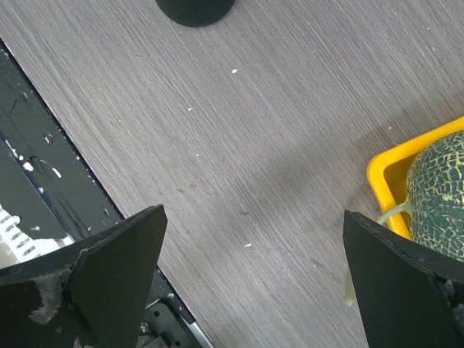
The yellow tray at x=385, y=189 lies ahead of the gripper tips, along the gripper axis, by 3.5 in.
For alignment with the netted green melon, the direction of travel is right.
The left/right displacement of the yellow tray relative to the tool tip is 4.4 in to the right.
